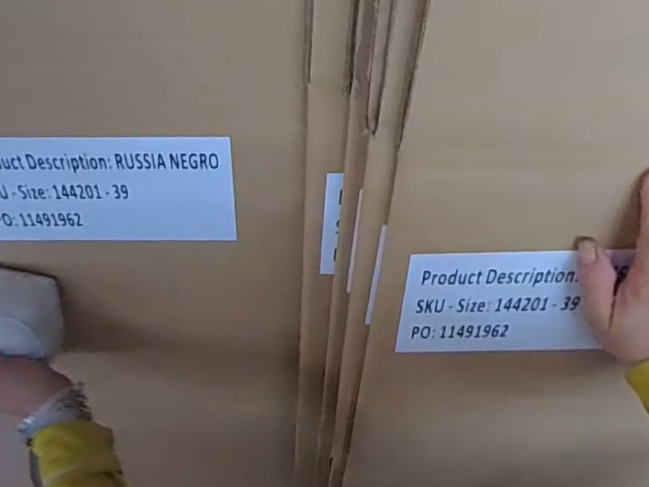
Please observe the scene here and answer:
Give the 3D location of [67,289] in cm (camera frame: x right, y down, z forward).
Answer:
(-24.1, 4.3, 47.2)

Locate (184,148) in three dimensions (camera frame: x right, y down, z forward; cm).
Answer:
(-10.4, -7.1, 38.3)

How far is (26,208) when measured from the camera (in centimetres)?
41.2

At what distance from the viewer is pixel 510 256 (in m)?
0.375

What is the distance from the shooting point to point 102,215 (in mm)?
425

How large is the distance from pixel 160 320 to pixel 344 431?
235mm

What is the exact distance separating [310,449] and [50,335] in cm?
30.6

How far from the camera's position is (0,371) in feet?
1.389

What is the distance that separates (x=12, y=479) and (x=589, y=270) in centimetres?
92.1

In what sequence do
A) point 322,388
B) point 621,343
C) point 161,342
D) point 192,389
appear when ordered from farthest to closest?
point 192,389 > point 161,342 > point 322,388 > point 621,343

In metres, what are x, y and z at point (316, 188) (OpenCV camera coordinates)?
(-0.007, -0.041, 0.391)

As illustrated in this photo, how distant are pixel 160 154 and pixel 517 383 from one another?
0.462 metres

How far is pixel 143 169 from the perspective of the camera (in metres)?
0.396

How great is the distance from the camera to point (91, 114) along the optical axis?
15.99 inches

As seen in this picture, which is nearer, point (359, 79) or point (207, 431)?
point (359, 79)

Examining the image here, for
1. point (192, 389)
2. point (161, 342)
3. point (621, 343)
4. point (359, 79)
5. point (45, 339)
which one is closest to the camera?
point (359, 79)

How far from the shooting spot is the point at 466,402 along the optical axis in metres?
0.619

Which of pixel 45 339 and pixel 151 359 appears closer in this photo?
pixel 45 339

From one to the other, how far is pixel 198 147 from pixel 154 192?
2.39 inches

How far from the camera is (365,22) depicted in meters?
0.303

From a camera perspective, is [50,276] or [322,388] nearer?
[50,276]

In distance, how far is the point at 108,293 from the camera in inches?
20.04

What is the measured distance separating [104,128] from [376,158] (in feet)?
0.791
